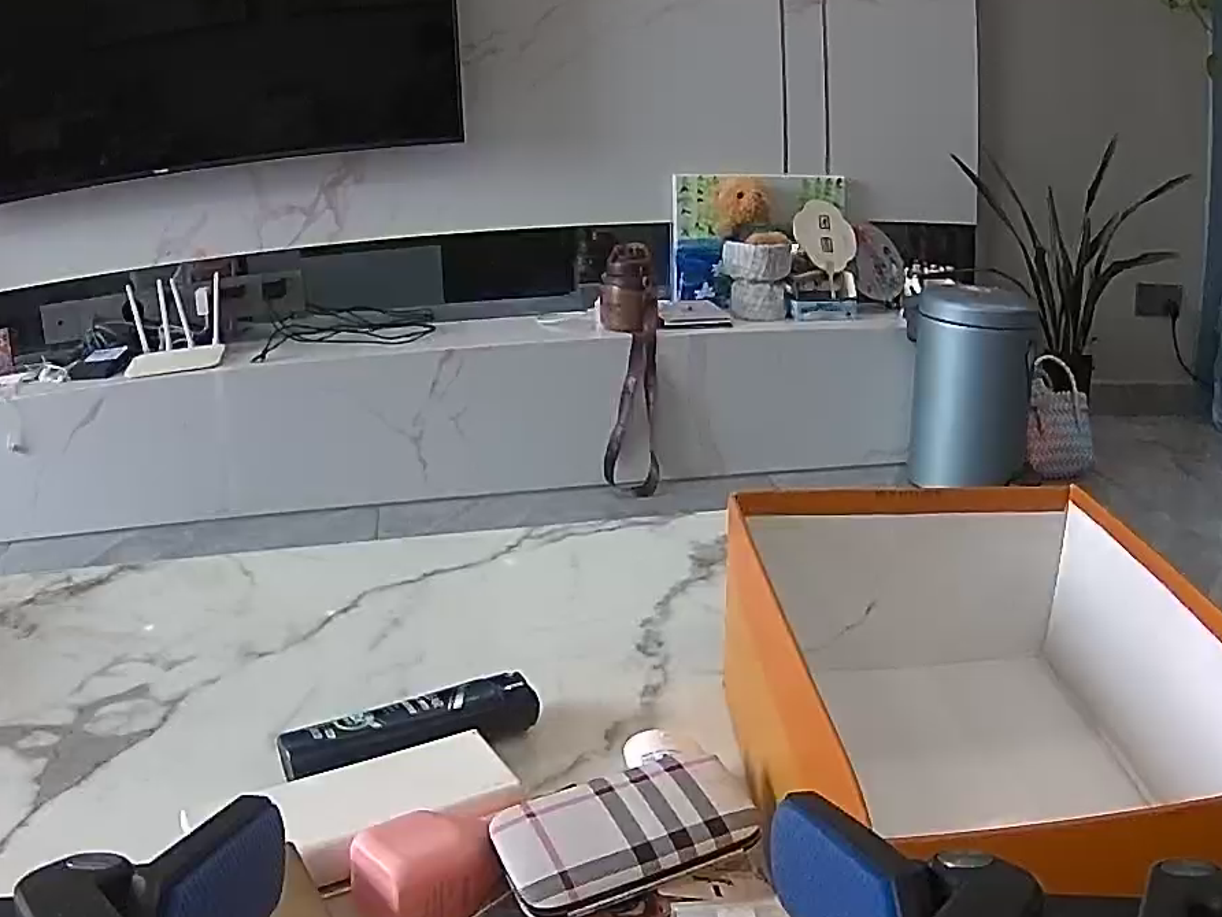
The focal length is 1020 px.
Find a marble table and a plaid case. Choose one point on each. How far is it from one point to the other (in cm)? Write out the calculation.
Marble table: at (195, 642), depth: about 65.7 cm
Plaid case: at (626, 834), depth: about 39.4 cm
Difference across the image: about 26.6 cm
Depth difference = 65.7 - 39.4 = 26.3 cm
Straight-line distance = sqrt(difference across the image^2 + depth difference^2) = sqrt(26.6^2 + 26.3^2) = 37.4 cm
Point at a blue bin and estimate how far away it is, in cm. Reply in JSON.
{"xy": [969, 388], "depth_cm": 177.5}
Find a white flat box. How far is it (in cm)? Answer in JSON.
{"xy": [400, 786], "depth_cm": 45.6}
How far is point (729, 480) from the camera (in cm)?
201.6
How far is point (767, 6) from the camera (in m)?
1.864
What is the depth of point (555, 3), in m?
1.828
